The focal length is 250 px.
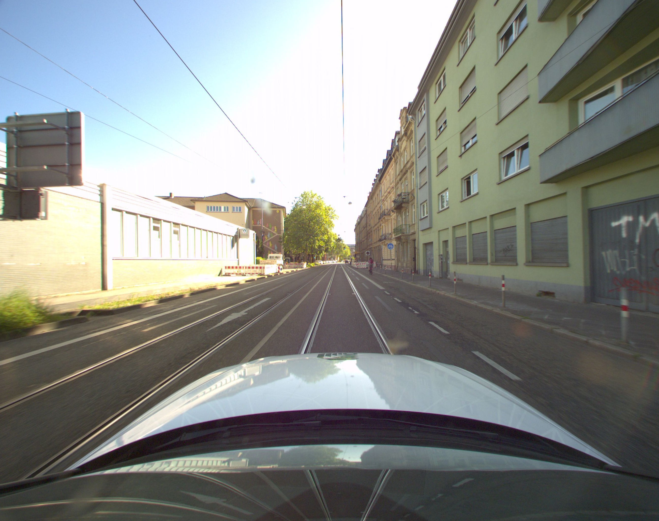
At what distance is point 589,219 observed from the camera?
7.52 metres

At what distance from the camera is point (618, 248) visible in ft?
22.2

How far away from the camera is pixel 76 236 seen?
11.8 meters

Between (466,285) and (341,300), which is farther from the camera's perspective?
(466,285)

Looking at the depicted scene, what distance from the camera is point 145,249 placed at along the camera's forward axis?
16.1 m

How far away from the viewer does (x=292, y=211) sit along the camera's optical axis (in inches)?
2074

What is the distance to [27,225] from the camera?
32.6 feet

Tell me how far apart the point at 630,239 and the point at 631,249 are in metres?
0.26

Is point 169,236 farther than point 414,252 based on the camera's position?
No

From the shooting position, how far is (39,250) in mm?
10333

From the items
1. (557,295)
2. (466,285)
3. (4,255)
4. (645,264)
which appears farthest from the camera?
(466,285)

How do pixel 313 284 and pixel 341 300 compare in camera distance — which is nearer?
pixel 341 300

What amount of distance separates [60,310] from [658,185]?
607 inches

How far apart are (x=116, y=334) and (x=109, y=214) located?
11.5m

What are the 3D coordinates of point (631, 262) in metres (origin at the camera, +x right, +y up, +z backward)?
(7.83, -0.08, -6.49)

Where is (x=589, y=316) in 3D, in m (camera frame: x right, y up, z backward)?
(6.28, -1.40, -6.07)

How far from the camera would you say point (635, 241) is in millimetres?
6384

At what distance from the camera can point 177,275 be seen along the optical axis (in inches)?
750

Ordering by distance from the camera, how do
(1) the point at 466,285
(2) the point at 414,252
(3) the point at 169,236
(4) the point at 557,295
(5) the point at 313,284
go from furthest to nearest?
(2) the point at 414,252 > (3) the point at 169,236 > (5) the point at 313,284 > (1) the point at 466,285 > (4) the point at 557,295

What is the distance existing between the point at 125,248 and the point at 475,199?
20.2m

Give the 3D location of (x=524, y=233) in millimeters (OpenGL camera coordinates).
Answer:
(7680, 995, -9944)

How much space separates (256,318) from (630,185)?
34.2 ft

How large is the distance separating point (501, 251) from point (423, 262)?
10.3 metres
